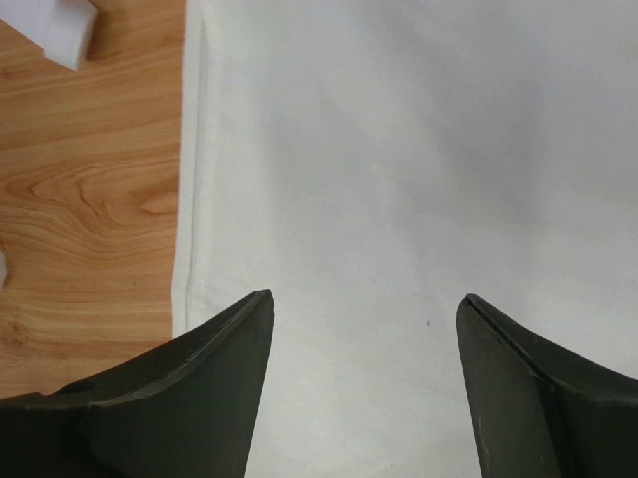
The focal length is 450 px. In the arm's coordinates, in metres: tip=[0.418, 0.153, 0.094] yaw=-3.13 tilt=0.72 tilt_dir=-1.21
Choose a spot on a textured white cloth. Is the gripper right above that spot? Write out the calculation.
Textured white cloth: at (546, 155)
Spot straight below the gripper: (408, 255)
Gap right in the image ≈ 0.059 m
Gap up in the image ≈ 0.047 m
Image right, in the arm's axes = (cos(yaw), sin(yaw)) = (cos(-3.13), sin(-3.13)) = (-1.000, -0.012)
Image up, in the arm's axes = (-sin(yaw), cos(yaw)) = (0.012, -1.000)
Move = gap right × image right + gap up × image up = 0.059 × (-1.000, -0.012) + 0.047 × (0.012, -1.000) = (-0.058, -0.048) m
New position = tip + move = (0.418, 0.153) + (-0.058, -0.048) = (0.360, 0.105) m
Length of the move = √((-0.058)² + (-0.048)²) = 0.075 m
Lined up (within 0.02 m)? 0.075 ≥ 0.02, so no
